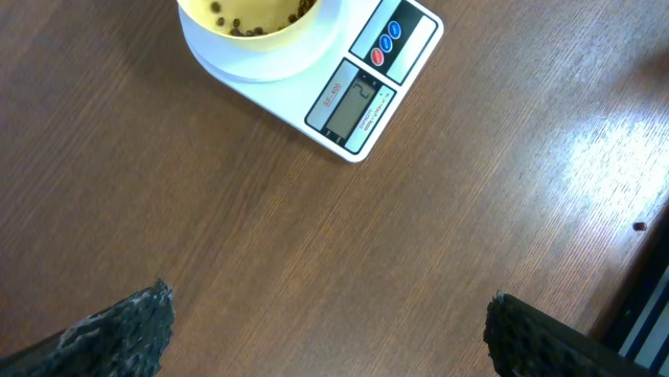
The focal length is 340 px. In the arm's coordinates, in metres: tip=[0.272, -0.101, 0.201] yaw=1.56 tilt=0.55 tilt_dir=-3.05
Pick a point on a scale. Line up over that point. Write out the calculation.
Scale: pixel (330, 83)
Where the gripper would land: (348, 248)
Gap right in the image: about -0.016 m
Gap up in the image: about 0.143 m
Image right, in the arm's axes = (cos(yaw), sin(yaw)) = (cos(1.56), sin(1.56)) = (0.011, 1.000)
Image up, in the arm's axes = (-sin(yaw), cos(yaw)) = (-1.000, 0.011)
Move = gap right * image right + gap up * image up = -0.016 * (0.011, 1.000) + 0.143 * (-1.000, 0.011) = (-0.143, -0.014) m
Target = tip + move = (0.272, -0.101) + (-0.143, -0.014) = (0.129, -0.115) m
Length of the move = sqrt((-0.143)^2 + (-0.014)^2) = 0.144 m
Lined up already (within 0.02 m)? 0.144 >= 0.02, so no
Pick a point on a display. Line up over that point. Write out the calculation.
Display: pixel (361, 93)
Where the gripper would land: (348, 248)
Gap right in the image: about 0.011 m
Gap up in the image: about 0.135 m
Image right, in the arm's axes = (cos(yaw), sin(yaw)) = (cos(1.56), sin(1.56)) = (0.011, 1.000)
Image up, in the arm's axes = (-sin(yaw), cos(yaw)) = (-1.000, 0.011)
Move = gap right * image right + gap up * image up = 0.011 * (0.011, 1.000) + 0.135 * (-1.000, 0.011) = (-0.135, 0.012) m
Target = tip + move = (0.272, -0.101) + (-0.135, 0.012) = (0.137, -0.089) m
Length of the move = sqrt((-0.135)^2 + 0.012^2) = 0.136 m
Lined up already (within 0.02 m)? 0.136 >= 0.02, so no
